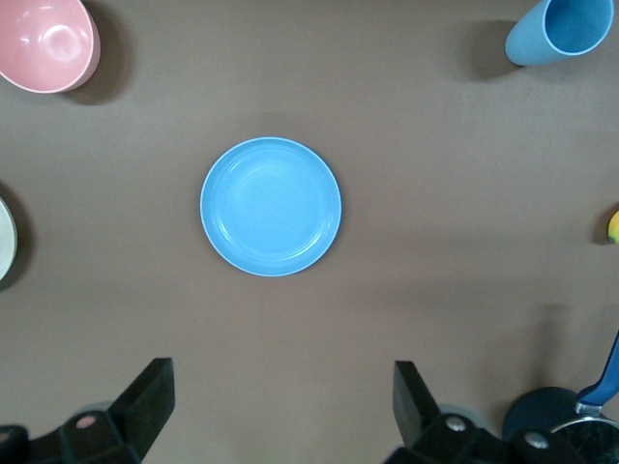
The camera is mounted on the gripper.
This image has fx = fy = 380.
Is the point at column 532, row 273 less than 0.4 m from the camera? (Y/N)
N
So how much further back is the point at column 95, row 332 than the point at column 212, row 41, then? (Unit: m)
0.080 m
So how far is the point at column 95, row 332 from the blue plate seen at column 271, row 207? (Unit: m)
0.344 m
